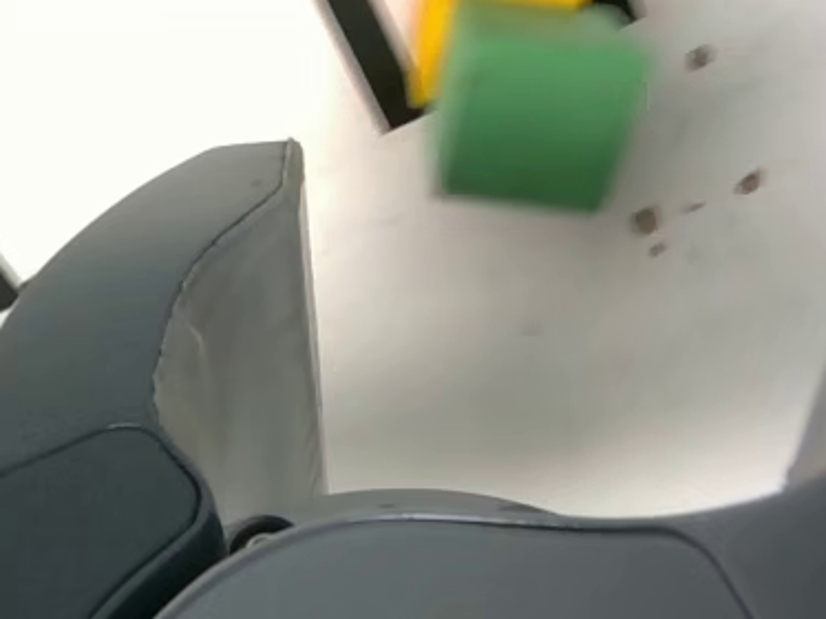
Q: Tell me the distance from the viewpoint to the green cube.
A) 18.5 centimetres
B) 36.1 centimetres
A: A
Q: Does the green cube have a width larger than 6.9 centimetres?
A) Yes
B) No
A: B
